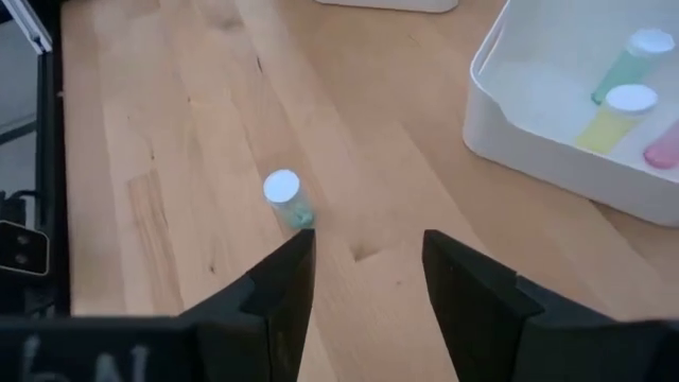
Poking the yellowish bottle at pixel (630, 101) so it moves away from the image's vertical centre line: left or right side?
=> left
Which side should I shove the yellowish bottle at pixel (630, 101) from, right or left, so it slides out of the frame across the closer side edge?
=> left
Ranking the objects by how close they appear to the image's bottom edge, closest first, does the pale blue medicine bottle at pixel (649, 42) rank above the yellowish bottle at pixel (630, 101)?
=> no
